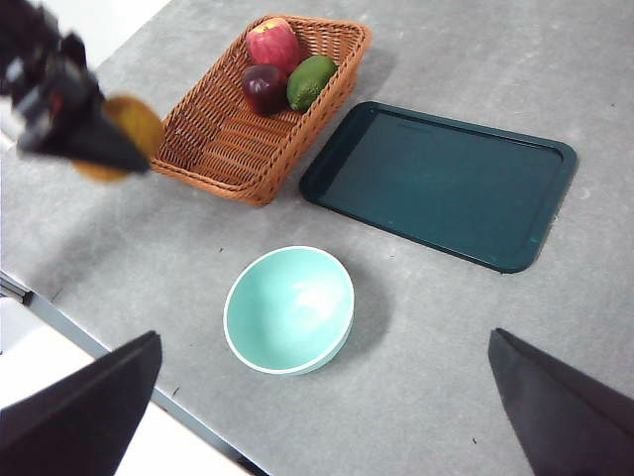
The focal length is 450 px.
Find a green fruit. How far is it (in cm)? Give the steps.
Position in the image: (312, 81)
Edges: (289, 105), (325, 55)
Size in the image = sqrt((325 - 289)^2 + (105 - 55)^2) = 62 px
Actual size ≈ 7.7 cm
Depth = focal length * actual size / size in the image = 450 * 7.7 / 62 = 55.9 cm
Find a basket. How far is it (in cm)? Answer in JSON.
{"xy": [230, 139], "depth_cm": 60.1}
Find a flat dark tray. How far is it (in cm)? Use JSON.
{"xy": [441, 182], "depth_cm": 48.3}
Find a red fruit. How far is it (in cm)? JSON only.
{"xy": [274, 42], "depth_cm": 58.1}
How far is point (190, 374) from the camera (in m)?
0.443
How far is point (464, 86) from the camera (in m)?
0.555
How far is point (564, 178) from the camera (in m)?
0.444
